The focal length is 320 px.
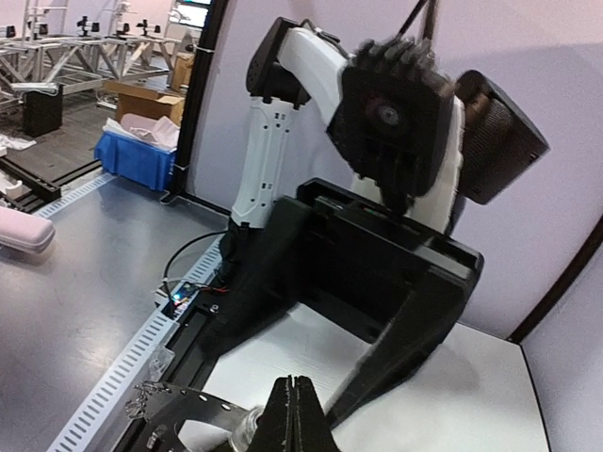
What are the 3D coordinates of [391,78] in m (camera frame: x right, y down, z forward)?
(0.028, -0.042, 0.082)

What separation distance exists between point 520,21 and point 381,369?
2.239 feet

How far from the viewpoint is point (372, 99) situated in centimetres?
9.2

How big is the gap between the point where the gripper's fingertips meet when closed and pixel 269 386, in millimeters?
392

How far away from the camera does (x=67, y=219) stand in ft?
1.86

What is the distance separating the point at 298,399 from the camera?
0.256 ft

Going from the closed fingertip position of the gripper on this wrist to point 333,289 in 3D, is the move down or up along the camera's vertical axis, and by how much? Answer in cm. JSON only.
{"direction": "up", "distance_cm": 2.0}

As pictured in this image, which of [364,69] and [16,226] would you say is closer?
[364,69]

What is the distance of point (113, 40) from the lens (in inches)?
115.70

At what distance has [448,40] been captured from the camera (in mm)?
490

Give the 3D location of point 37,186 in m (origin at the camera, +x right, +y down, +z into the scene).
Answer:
(-0.594, -0.092, 0.584)

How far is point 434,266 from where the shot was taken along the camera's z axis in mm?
125

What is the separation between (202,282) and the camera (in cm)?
56.8

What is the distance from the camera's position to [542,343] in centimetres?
63.9

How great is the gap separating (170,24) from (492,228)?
4399 mm

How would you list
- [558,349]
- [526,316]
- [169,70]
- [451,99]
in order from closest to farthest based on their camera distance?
[451,99]
[558,349]
[526,316]
[169,70]

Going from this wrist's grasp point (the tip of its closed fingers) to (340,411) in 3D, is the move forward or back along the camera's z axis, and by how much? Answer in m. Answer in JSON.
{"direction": "forward", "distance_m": 0.020}

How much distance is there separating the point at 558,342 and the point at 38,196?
130.5 centimetres

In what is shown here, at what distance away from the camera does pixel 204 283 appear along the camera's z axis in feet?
1.86

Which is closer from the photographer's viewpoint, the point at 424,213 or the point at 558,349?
the point at 424,213

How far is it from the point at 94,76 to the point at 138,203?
139.85 inches

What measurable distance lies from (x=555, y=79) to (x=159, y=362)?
2.878ft

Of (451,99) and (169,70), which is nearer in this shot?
(451,99)

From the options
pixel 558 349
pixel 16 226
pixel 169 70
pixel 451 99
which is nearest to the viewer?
pixel 451 99

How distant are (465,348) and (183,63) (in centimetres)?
379.4

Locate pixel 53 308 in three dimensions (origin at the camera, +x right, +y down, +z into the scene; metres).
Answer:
(-0.378, 0.129, 0.402)

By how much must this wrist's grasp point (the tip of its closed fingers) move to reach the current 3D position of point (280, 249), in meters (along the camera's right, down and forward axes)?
(-0.006, -0.042, 0.047)
